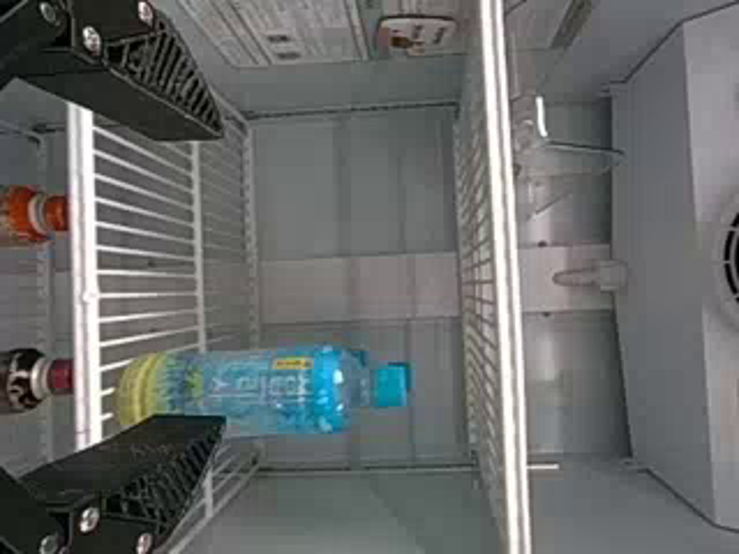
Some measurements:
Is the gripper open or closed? The gripper is open, with its two black fingers spread apart.
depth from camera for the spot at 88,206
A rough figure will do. 35 centimeters.
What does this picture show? A sideways view into a fridge with wire shelves, where a black two-fingered gripper is near a blue and yellow drink bottle and the tops of two other bottles can be seen on the shelf below.
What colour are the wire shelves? The wire shelves are white.
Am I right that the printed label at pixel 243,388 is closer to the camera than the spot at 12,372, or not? Yes.
